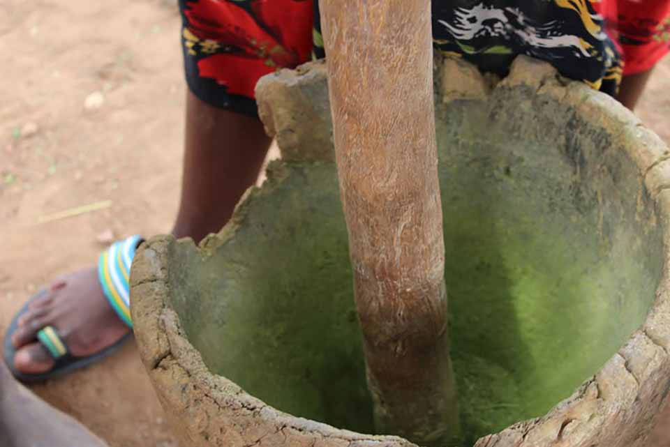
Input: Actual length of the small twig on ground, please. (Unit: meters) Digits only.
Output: 0.09
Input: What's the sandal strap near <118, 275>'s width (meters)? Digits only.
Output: 0.03
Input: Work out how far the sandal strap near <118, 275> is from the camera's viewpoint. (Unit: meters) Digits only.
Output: 1.31
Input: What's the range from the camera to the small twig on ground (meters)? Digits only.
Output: 1.51
